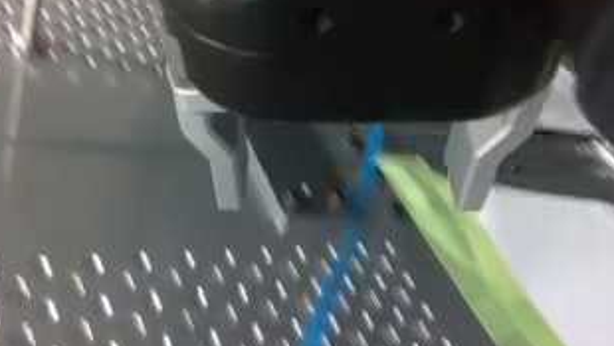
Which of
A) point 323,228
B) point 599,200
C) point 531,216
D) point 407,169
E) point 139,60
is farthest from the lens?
point 599,200

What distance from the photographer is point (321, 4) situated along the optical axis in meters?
0.07

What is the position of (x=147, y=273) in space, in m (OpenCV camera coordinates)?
(-0.068, 0.043, 0.257)

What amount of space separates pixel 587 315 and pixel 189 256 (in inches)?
9.80

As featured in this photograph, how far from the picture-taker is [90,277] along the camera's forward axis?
244 millimetres

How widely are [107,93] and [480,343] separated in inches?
9.40

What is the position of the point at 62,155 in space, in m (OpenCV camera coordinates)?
(-0.116, -0.008, 0.285)

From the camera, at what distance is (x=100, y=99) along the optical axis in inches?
12.78

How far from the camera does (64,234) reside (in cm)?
25.3

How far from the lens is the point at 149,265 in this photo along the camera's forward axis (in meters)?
0.26

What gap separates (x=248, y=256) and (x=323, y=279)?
4.0 cm

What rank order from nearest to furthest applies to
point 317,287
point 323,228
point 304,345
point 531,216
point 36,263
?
point 36,263, point 304,345, point 317,287, point 323,228, point 531,216

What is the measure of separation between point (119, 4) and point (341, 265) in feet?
0.77

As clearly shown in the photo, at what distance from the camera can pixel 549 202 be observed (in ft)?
1.49

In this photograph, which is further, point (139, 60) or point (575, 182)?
point (575, 182)

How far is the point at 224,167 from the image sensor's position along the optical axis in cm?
15.3

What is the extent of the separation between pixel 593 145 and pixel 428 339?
0.38 metres

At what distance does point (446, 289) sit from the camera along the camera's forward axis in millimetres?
331

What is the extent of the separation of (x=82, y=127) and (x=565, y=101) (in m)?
0.51

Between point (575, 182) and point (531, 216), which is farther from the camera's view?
point (575, 182)

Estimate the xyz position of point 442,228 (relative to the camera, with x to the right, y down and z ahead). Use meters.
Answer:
(0.083, 0.034, 0.367)

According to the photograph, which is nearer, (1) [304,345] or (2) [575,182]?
(1) [304,345]

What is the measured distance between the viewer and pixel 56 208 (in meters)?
0.26
